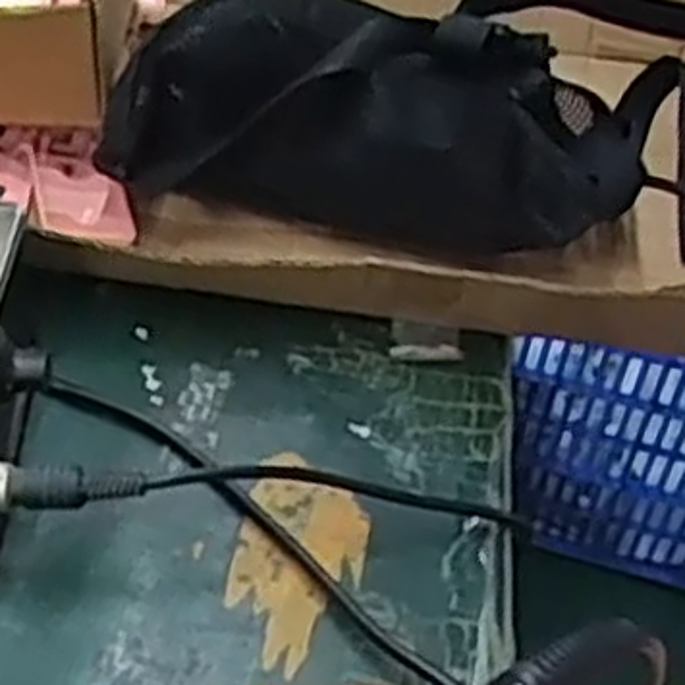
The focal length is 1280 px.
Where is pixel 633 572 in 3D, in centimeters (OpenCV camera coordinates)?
(31.8, 25.1, 143.5)

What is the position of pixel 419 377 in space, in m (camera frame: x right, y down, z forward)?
(0.034, 0.015, 0.581)

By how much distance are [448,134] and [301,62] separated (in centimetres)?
7.6

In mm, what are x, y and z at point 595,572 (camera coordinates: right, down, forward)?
(275, 250, 1430)

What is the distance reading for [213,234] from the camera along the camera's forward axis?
63.6 centimetres

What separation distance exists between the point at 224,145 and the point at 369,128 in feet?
0.22

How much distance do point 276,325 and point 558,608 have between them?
0.89 m

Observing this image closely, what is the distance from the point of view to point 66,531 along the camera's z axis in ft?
1.64

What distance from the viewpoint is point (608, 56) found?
786mm

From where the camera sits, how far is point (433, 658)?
479mm

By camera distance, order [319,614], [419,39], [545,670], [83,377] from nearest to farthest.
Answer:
[545,670] < [319,614] < [83,377] < [419,39]

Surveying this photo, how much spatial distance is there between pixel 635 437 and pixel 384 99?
0.81 m

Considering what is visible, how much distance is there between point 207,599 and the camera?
486 millimetres

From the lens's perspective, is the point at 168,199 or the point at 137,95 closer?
the point at 137,95

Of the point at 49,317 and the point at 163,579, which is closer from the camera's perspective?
the point at 163,579

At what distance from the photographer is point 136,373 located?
22.26 inches

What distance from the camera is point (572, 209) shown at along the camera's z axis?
1.970ft

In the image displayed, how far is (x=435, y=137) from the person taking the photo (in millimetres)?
592

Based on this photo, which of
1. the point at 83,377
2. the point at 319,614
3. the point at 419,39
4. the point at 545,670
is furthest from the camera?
the point at 419,39

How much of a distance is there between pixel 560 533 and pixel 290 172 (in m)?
0.91

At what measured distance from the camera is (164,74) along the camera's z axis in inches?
22.87

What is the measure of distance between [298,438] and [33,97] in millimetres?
210

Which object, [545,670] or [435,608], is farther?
[435,608]
